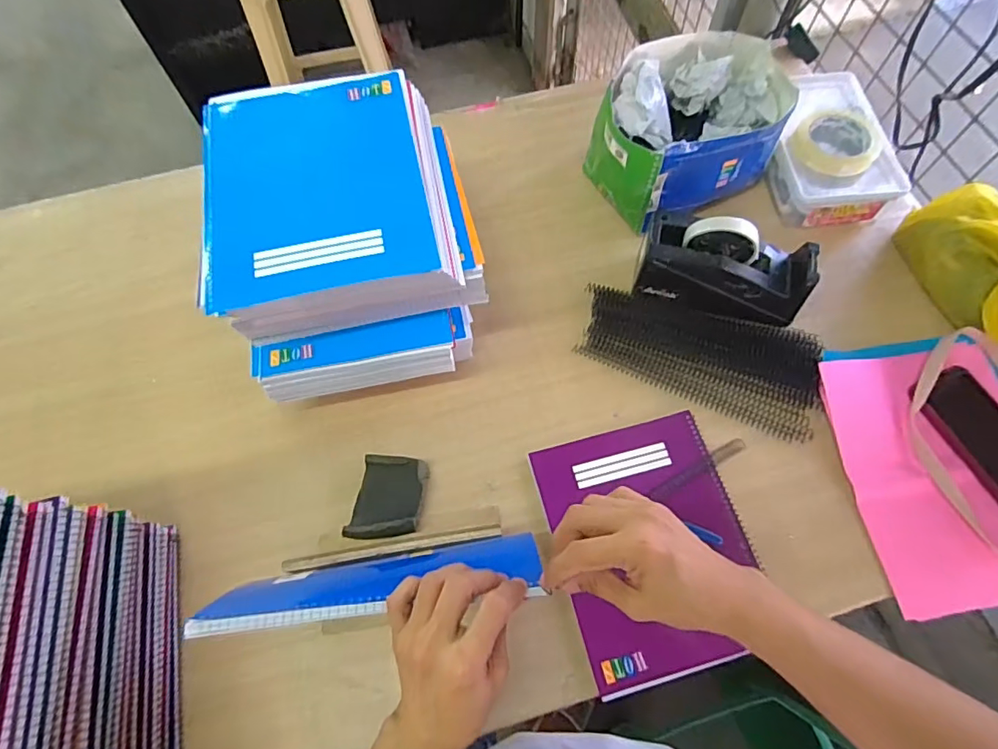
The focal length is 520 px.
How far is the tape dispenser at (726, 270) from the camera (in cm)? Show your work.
Edge pixels: (644, 242), (817, 284)
Physical size: about 21.5 cm
Apparent size = sqrt((817 - 644)^2 + (284 - 242)^2) = 178 px
Depth = focal length * physical size / apparent size = 520 * 21.5 / 178 = 62.8 cm
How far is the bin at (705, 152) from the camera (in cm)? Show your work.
Edge pixels: (591, 131), (782, 131)
Physical size: about 25.9 cm
Apparent size = 782 - 591 = 191 px
Depth = focal length * physical size / apparent size = 520 * 25.9 / 191 = 70.5 cm
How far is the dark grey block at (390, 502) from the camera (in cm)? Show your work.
Edge pixels: (342, 535), (427, 464)
Physical size: about 12.0 cm
Apparent size = sqrt((427 - 342)^2 + (535 - 464)^2) = 111 px
Depth = focal length * physical size / apparent size = 520 * 12.0 / 111 = 56.2 cm
